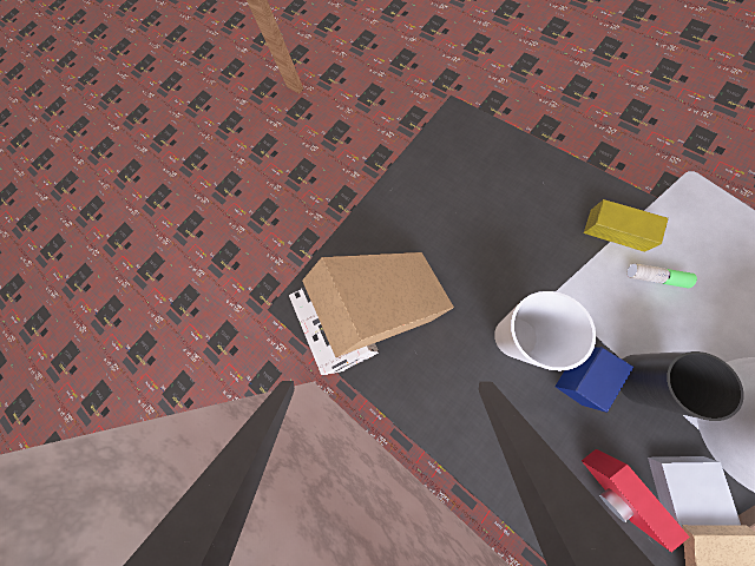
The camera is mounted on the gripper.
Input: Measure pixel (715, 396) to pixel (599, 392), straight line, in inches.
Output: 4.4
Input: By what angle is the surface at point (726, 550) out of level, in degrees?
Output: 15
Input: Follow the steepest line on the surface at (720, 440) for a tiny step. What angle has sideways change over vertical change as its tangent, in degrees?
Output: 3
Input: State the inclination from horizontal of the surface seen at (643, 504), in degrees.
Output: 0
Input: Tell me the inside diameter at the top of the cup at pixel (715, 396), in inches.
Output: 2.5
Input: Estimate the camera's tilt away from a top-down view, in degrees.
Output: 16
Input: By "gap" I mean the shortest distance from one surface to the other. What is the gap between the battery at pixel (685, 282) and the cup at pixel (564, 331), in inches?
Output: 5.8
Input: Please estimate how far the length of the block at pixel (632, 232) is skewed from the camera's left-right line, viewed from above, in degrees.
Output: 24
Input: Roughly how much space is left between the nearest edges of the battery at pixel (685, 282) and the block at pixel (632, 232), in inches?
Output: 1.0
